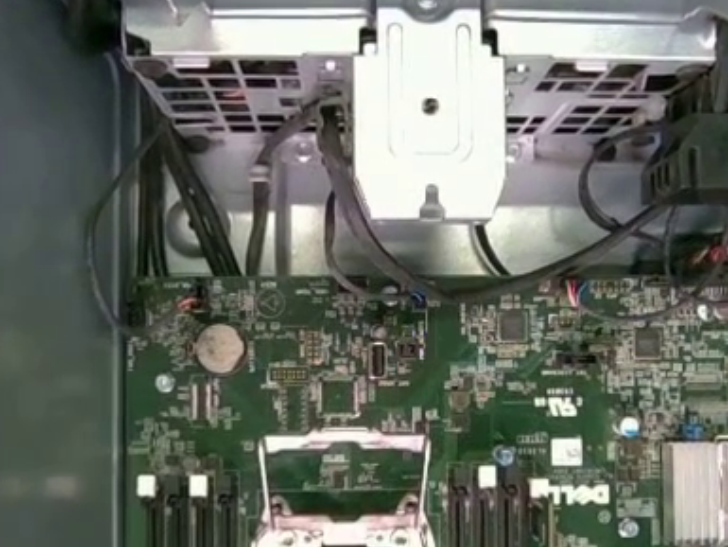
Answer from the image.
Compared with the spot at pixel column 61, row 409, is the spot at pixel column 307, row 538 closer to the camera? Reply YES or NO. NO
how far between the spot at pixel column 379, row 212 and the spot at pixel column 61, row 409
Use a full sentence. The vector from the spot at pixel column 379, row 212 to the spot at pixel column 61, row 409 has a length of 0.123 m.
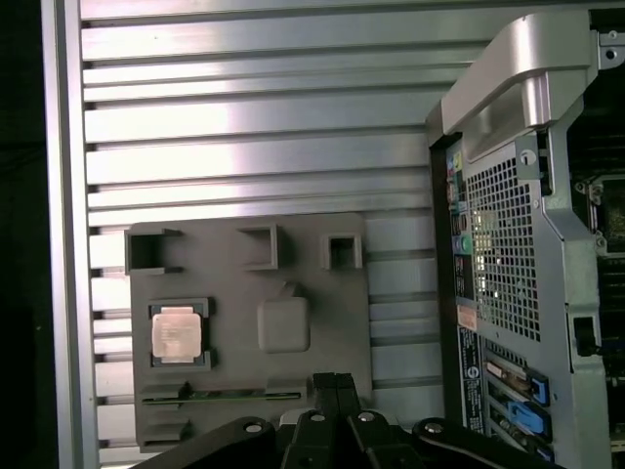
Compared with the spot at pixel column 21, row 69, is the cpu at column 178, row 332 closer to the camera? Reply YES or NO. YES
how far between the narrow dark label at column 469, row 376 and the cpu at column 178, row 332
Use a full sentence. The vector from the narrow dark label at column 469, row 376 to the cpu at column 178, row 332 has a length of 0.261 m.
